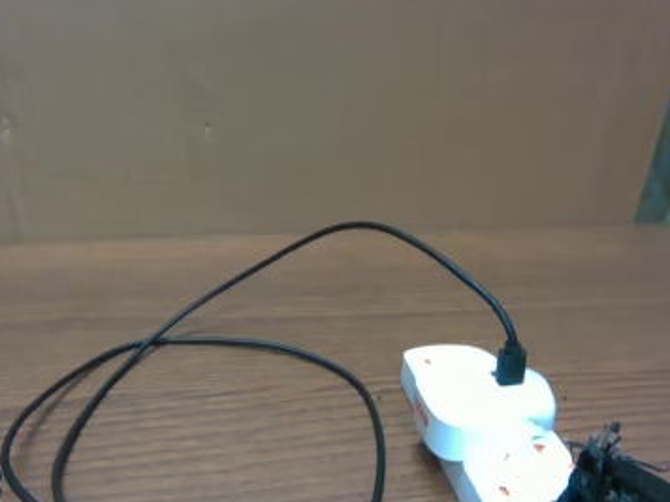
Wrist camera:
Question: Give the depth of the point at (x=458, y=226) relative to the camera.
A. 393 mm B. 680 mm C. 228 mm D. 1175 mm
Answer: B

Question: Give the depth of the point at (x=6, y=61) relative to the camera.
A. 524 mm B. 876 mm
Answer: A

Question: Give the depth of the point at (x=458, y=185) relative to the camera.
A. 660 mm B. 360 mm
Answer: A

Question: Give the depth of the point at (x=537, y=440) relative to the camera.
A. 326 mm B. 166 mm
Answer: A

